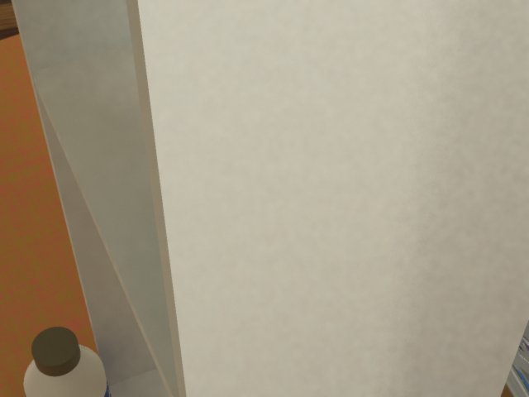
The surface at (96,315) sits 66.1 cm from the camera.
The surface at (379,70) sits 25.1 cm from the camera.
The surface at (124,354) sits 70.9 cm from the camera.
The surface at (299,261) sits 29.8 cm from the camera.
The surface at (414,296) sits 34.6 cm from the camera.
The surface at (302,142) sits 25.8 cm from the camera.
Between the surface at (379,70) and the surface at (299,261), the distance is 7.4 cm.
